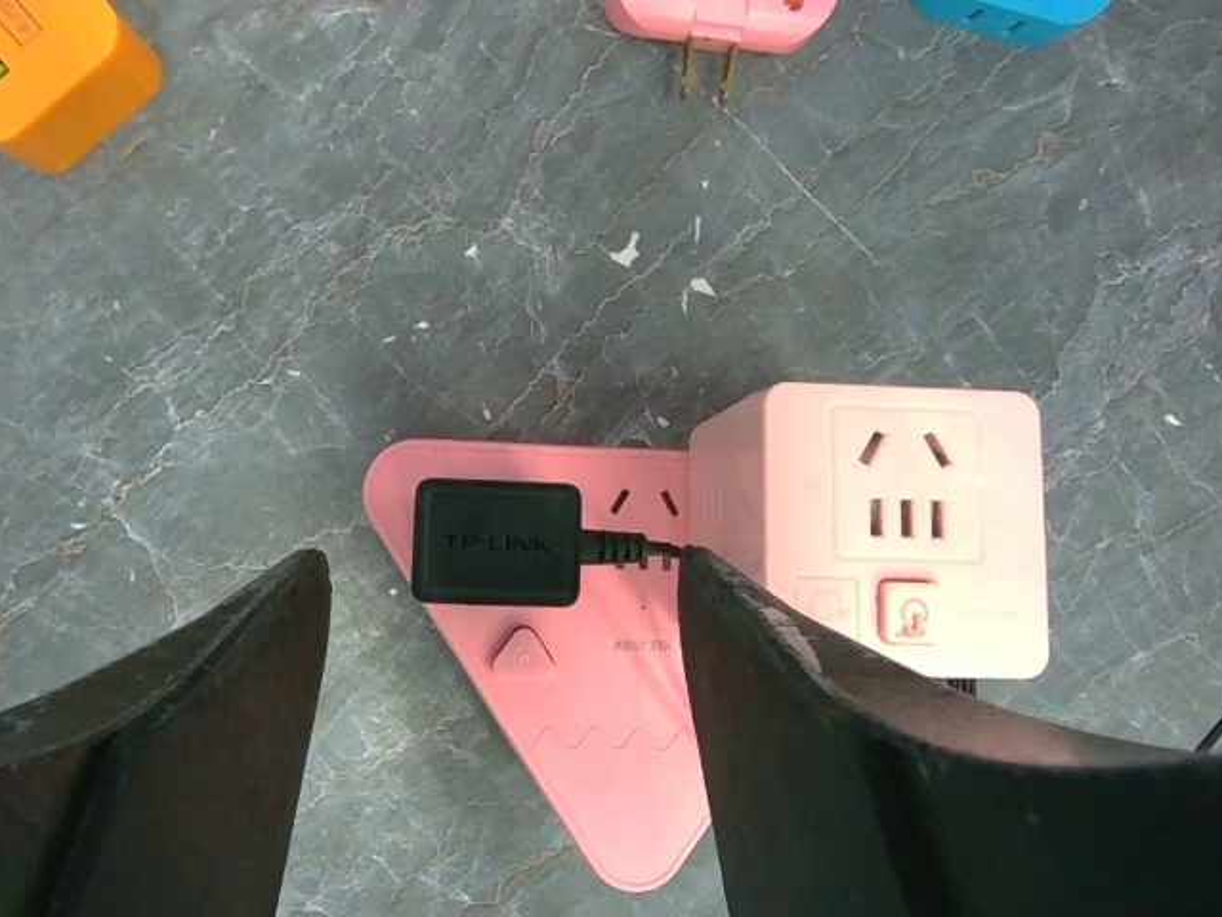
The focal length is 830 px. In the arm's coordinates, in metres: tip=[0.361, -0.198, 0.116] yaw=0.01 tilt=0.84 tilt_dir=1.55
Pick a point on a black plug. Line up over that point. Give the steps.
Black plug: at (506, 545)
Where the gripper would land: (498, 547)
Error right in the picture ≈ 0.001 m
Error up in the picture ≈ 0.001 m
Picture right, in the arm's axes = (cos(yaw), sin(yaw)) = (cos(0.01), sin(0.01)) = (1.000, 0.010)
Picture up, in the arm's axes = (-sin(yaw), cos(yaw)) = (-0.010, 1.000)
Move = error right × picture right + error up × picture up = 0.001 × (1.000, 0.010) + 0.001 × (-0.010, 1.000) = (0.001, 0.001) m
New position = tip + move = (0.361, -0.198) + (0.001, 0.001) = (0.362, -0.197) m
Length of the move = √(0.001² + 0.001²) = 0.001 m
Lined up already (within 0.02 m)? 0.001 < 0.02, so yes
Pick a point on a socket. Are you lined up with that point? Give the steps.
Socket: at (860, 482)
Where the gripper would land: (498, 547)
Error right in the picture ≈ 0.072 m
Error up in the picture ≈ 0.013 m
Picture right, in the arm's axes = (cos(yaw), sin(yaw)) = (cos(0.01), sin(0.01)) = (1.000, 0.010)
Picture up, in the arm's axes = (-sin(yaw), cos(yaw)) = (-0.010, 1.000)
Move = error right × picture right + error up × picture up = 0.072 × (1.000, 0.010) + 0.013 × (-0.010, 1.000) = (0.072, 0.014) m
New position = tip + move = (0.361, -0.198) + (0.072, 0.014) = (0.433, -0.184) m
Length of the move = √(0.072² + 0.014²) = 0.073 m
Lined up (within 0.02 m)? 0.073 ≥ 0.02, so no
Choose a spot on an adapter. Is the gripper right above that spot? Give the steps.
Adapter: at (41, 71)
Where the gripper would land: (498, 547)
Error right in the picture ≈ -0.114 m
Error up in the picture ≈ 0.115 m
Picture right, in the arm's axes = (cos(yaw), sin(yaw)) = (cos(0.01), sin(0.01)) = (1.000, 0.010)
Picture up, in the arm's axes = (-sin(yaw), cos(yaw)) = (-0.010, 1.000)
Move = error right × picture right + error up × picture up = -0.114 × (1.000, 0.010) + 0.115 × (-0.010, 1.000) = (-0.115, 0.114) m
New position = tip + move = (0.361, -0.198) + (-0.115, 0.114) = (0.246, -0.084) m
Length of the move = √((-0.115)² + 0.114²) = 0.162 m
Lined up (within 0.02 m)? 0.162 ≥ 0.02, so no
